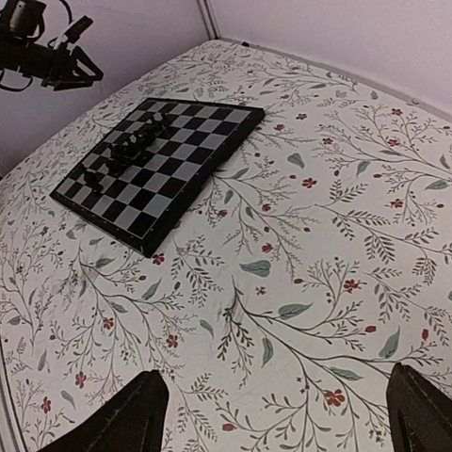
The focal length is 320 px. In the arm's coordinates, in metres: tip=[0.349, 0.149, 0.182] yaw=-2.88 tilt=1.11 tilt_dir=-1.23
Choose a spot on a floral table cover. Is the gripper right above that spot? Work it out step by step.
Floral table cover: at (366, 237)
Going straight down, the gripper lands at: (311, 417)
Offset right in the image ≈ 0.071 m
Offset up in the image ≈ 0.171 m
Image right, in the arm's axes = (cos(yaw), sin(yaw)) = (cos(-2.88), sin(-2.88)) = (-0.966, -0.259)
Image up, in the arm's axes = (-sin(yaw), cos(yaw)) = (0.259, -0.966)
Move = offset right * image right + offset up * image up = 0.071 * (-0.966, -0.259) + 0.171 * (0.259, -0.966) = (-0.024, -0.184) m
New position = tip + move = (0.349, 0.149) + (-0.024, -0.184) = (0.325, -0.035) m
Length of the move = sqrt((-0.024)^2 + (-0.184)^2) = 0.186 m
Lined up (within 0.02 m)? 0.186 >= 0.02, so no
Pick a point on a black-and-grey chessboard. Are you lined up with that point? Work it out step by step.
Black-and-grey chessboard: at (138, 206)
Going straight down, the gripper lands at: (311, 417)
Offset right in the image ≈ -0.202 m
Offset up in the image ≈ 0.248 m
Image right, in the arm's axes = (cos(yaw), sin(yaw)) = (cos(-2.88), sin(-2.88)) = (-0.966, -0.259)
Image up, in the arm's axes = (-sin(yaw), cos(yaw)) = (0.259, -0.966)
Move = offset right * image right + offset up * image up = -0.202 * (-0.966, -0.259) + 0.248 * (0.259, -0.966) = (0.259, -0.187) m
New position = tip + move = (0.349, 0.149) + (0.259, -0.187) = (0.608, -0.038) m
Length of the move = sqrt(0.259^2 + (-0.187)^2) = 0.319 m
Lined up (within 0.02 m)? 0.319 >= 0.02, so no
